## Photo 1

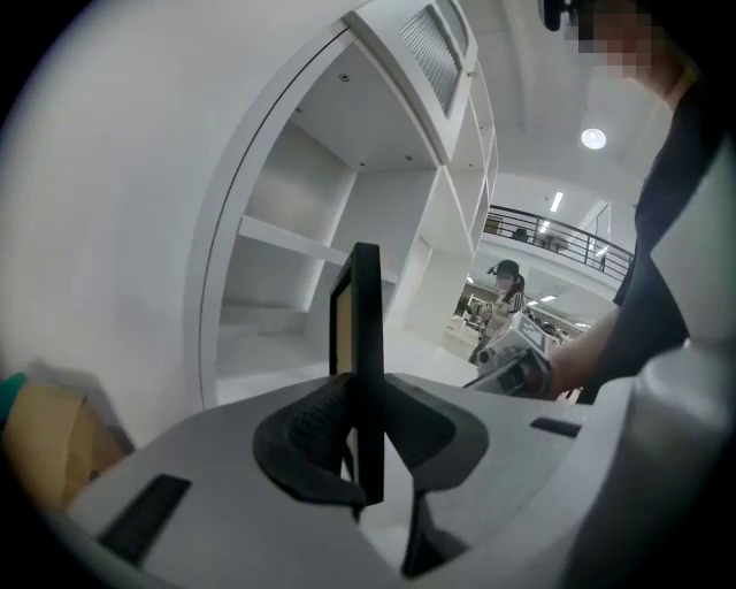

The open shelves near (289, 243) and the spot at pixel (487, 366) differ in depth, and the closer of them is the open shelves near (289, 243).
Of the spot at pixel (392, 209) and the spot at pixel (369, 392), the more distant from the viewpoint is the spot at pixel (392, 209).
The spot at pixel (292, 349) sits 38.5 cm from the camera.
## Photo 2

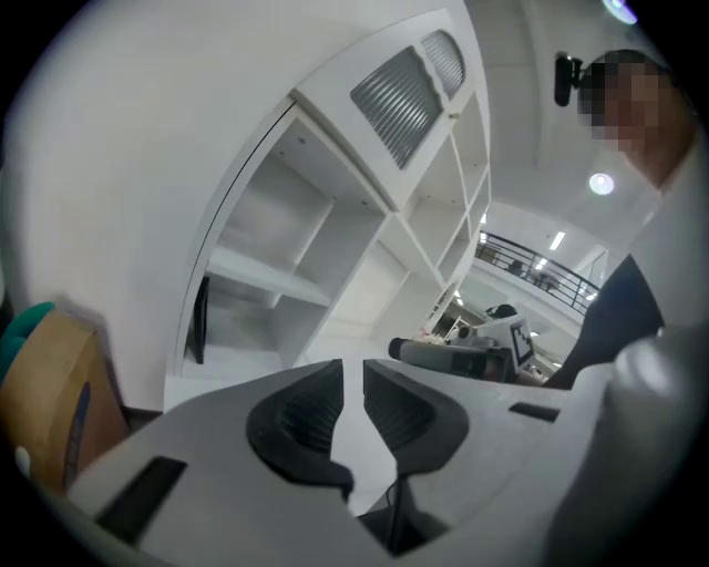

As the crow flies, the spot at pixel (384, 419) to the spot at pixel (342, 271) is 32.9 cm.
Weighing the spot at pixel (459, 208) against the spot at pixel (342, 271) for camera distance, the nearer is the spot at pixel (342, 271).
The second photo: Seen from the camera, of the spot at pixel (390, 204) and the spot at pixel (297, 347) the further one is the spot at pixel (297, 347).
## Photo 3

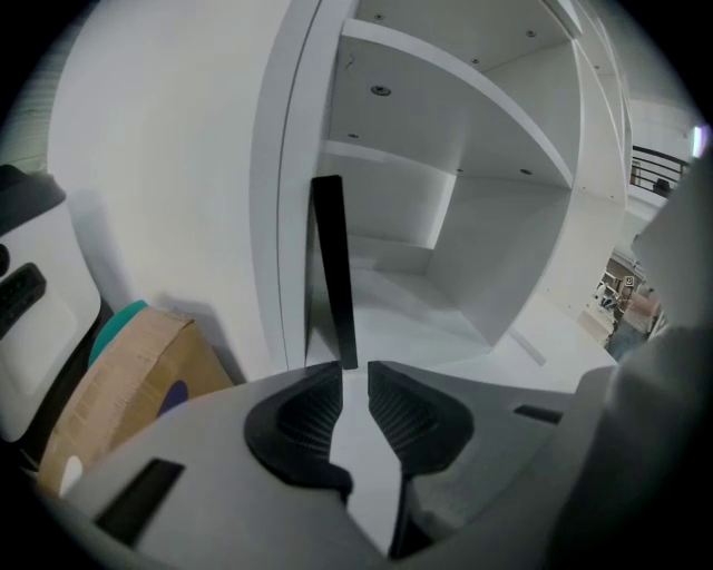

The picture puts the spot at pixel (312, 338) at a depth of 17.6 cm.
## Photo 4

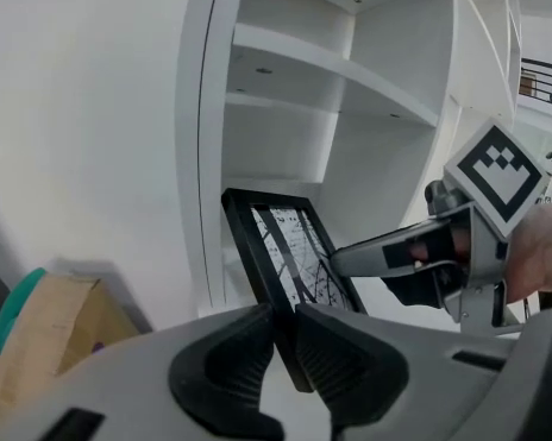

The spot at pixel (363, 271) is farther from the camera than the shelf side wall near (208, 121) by 3.7 cm.
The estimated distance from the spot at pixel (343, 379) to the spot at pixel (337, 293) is 9.5 cm.
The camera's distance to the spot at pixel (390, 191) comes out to 25.5 cm.
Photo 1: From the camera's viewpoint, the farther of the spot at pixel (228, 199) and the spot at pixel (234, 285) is the spot at pixel (234, 285).
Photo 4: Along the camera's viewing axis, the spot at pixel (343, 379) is 5.9 cm out.
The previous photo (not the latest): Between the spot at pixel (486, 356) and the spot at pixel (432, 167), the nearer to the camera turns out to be the spot at pixel (486, 356).
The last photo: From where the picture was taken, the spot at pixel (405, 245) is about 11.5 cm away.
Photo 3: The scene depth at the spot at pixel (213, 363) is 31.5 cm.
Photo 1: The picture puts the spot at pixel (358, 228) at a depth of 38.8 cm.
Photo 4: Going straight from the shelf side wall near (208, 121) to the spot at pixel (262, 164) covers 28.9 cm.
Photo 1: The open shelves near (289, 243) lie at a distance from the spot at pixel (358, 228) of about 26.7 cm.
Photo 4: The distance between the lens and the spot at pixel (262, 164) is 38.6 cm.
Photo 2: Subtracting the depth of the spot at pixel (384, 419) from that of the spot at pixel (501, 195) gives 328.3 cm.
